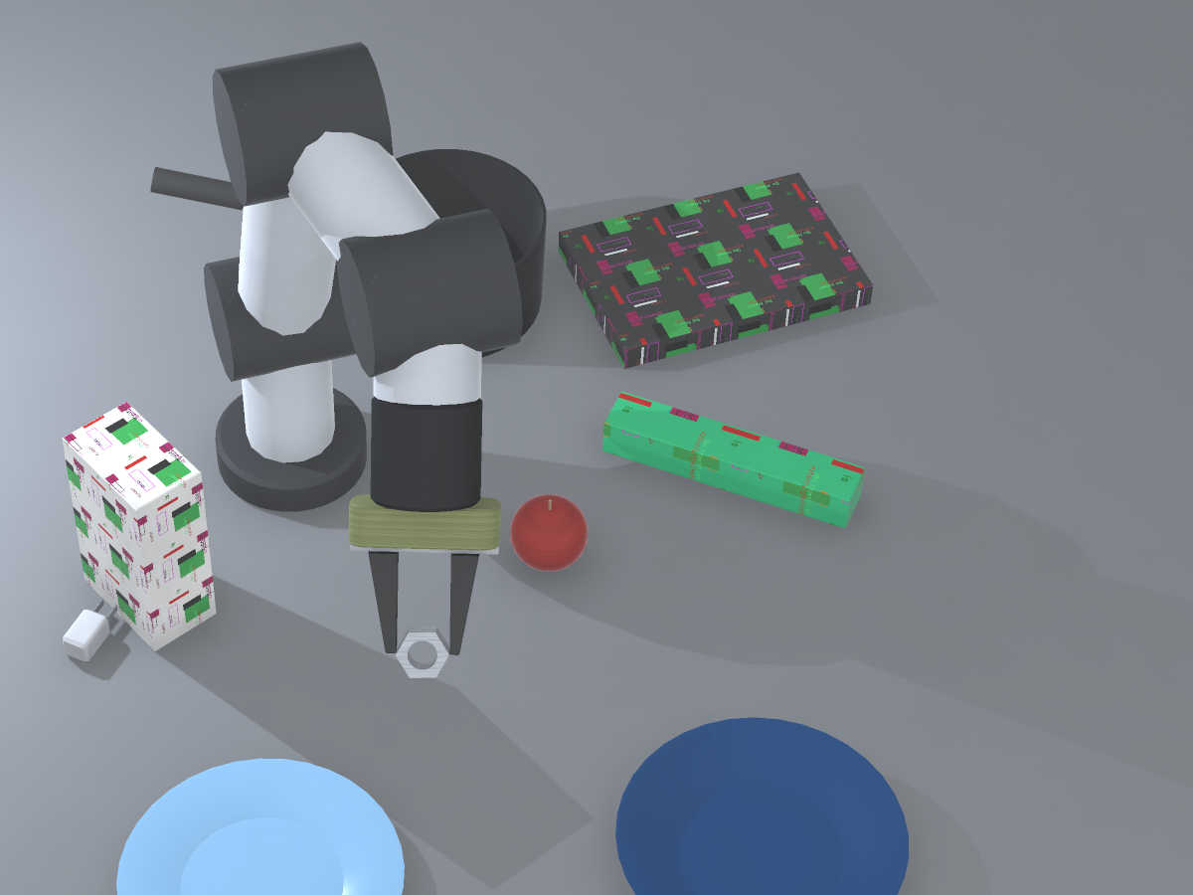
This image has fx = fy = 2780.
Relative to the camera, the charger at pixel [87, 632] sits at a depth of 2.14m.
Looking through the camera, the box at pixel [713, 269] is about 2.44m away.
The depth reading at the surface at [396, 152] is 2.56m.
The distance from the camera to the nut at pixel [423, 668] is 1.90m.
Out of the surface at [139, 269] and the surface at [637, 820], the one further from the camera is the surface at [139, 269].
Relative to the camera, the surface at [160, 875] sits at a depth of 2.01m.
